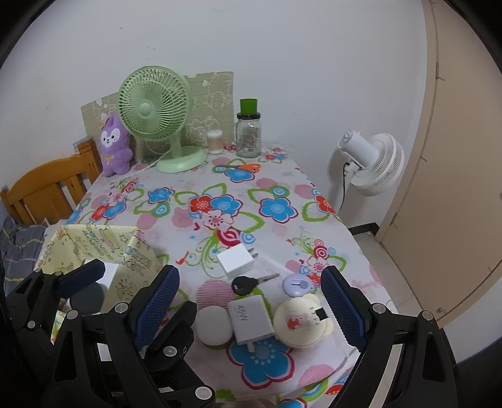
A point one quarter of the way from the lilac disc toward the round white puck lies on which side of the lilac disc, right or left? Answer in JSON.
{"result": "left"}
If you listed the objects in the order a Hebrew reader scans a line, which comes last, the lilac disc or the round white puck? Answer in JSON.
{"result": "the round white puck"}
